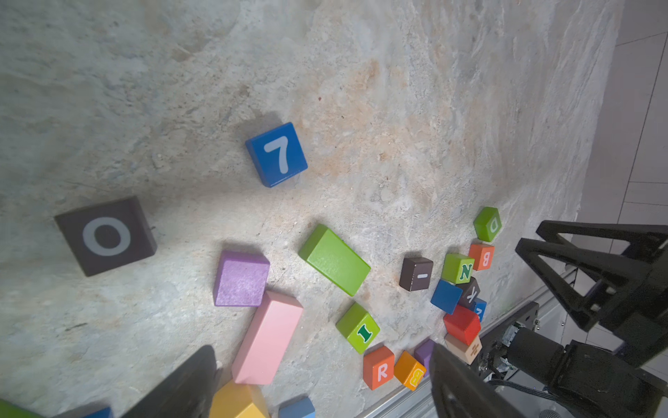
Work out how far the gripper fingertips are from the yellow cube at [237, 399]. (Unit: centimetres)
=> about 10.4 centimeters
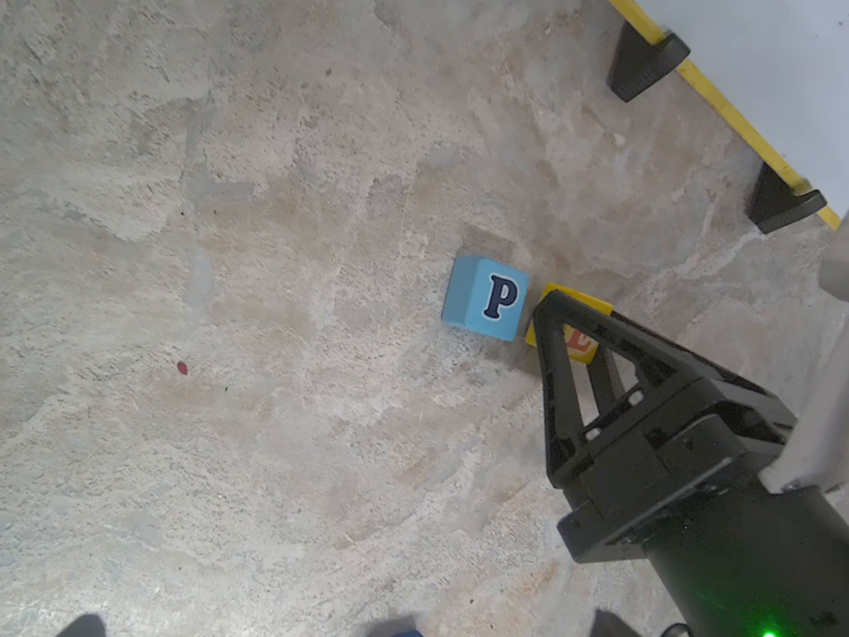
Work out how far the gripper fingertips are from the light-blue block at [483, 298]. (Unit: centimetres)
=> about 14.5 centimeters
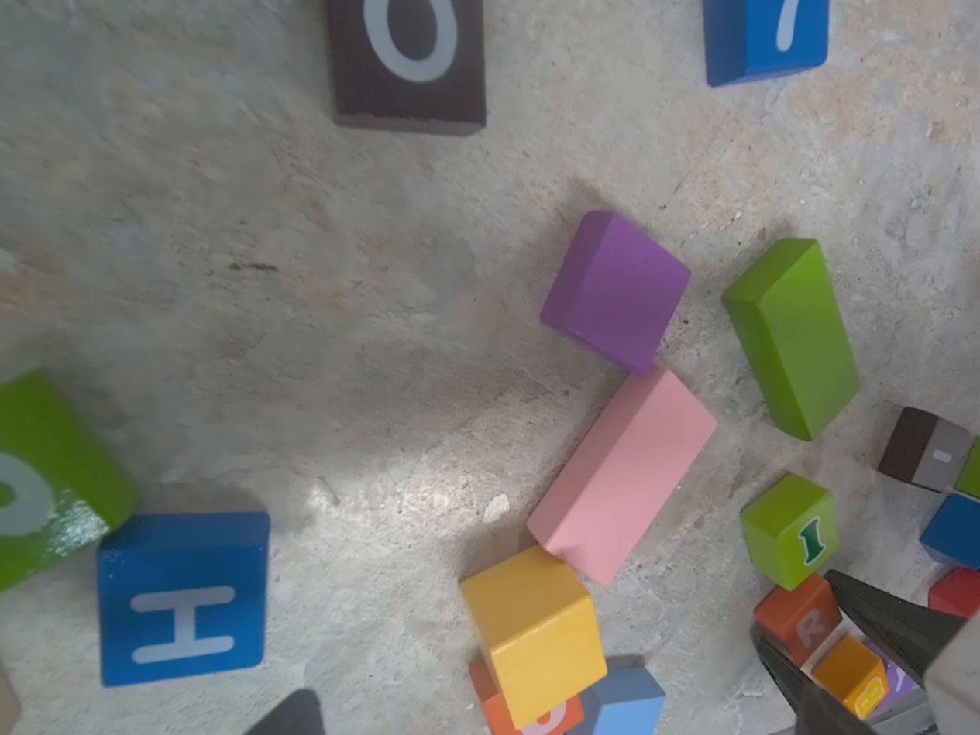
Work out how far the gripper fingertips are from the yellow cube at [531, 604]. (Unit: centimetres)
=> about 4.3 centimeters
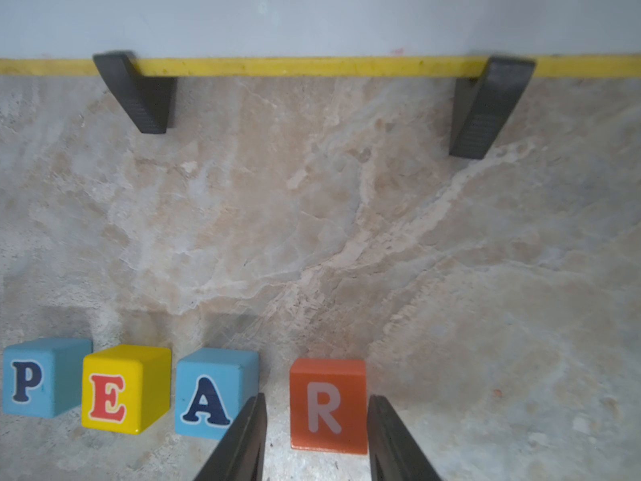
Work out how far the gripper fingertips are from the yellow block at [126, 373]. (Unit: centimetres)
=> about 8.6 centimeters
